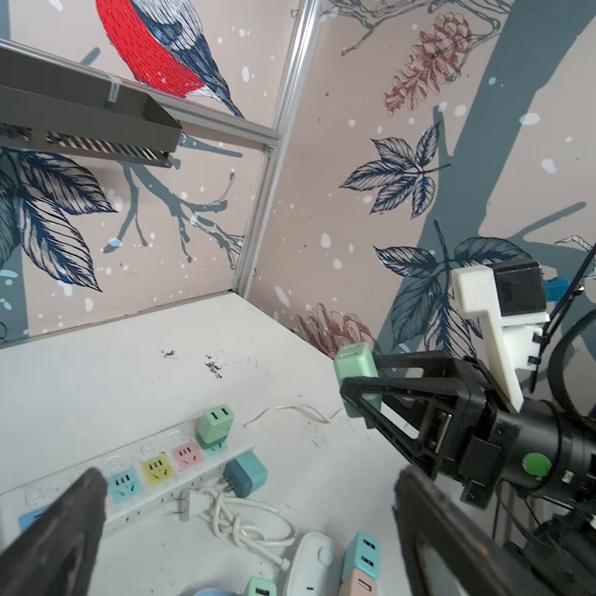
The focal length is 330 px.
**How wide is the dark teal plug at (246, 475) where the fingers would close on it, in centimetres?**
5.0 centimetres.

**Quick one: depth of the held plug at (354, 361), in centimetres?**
25.8 centimetres.

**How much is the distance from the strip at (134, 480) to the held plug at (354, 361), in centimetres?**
30.3 centimetres.

